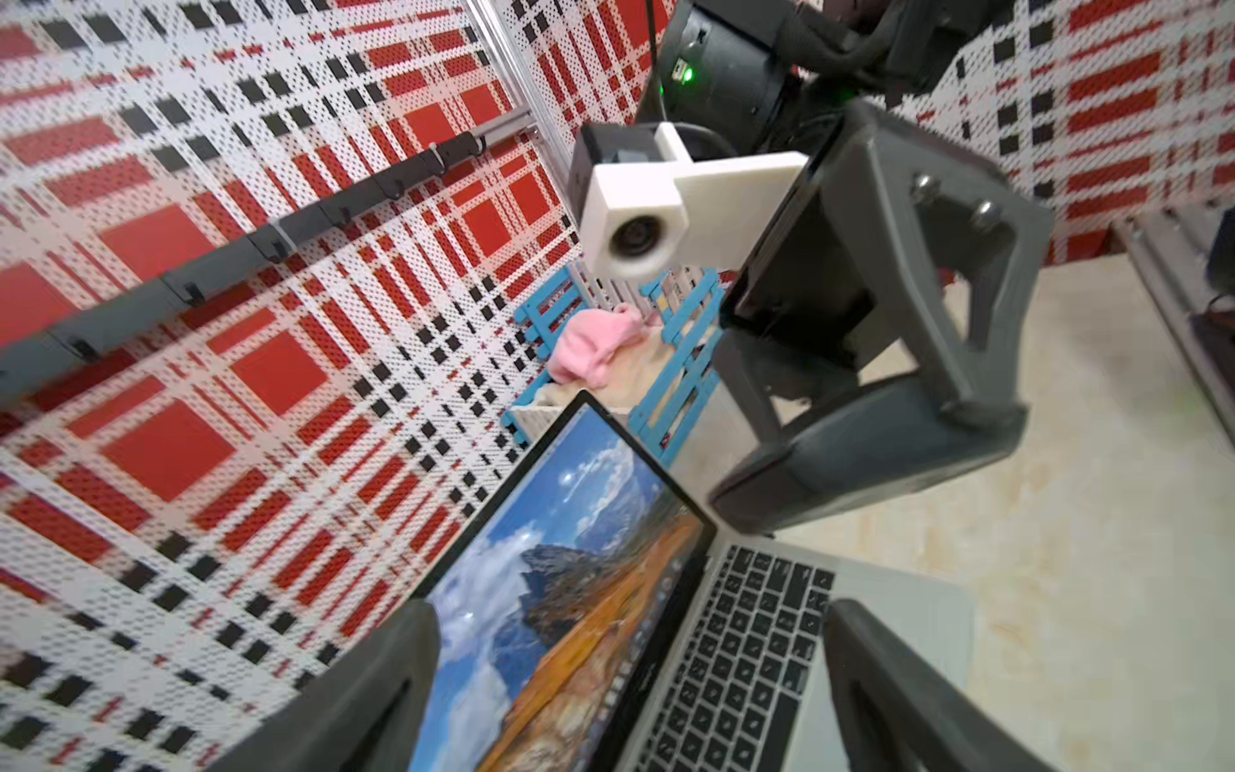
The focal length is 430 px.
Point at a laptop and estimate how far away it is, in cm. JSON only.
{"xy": [632, 625], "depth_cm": 38.3}
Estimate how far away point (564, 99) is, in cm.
75.3
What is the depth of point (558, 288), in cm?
81.1
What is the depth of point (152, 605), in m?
0.397
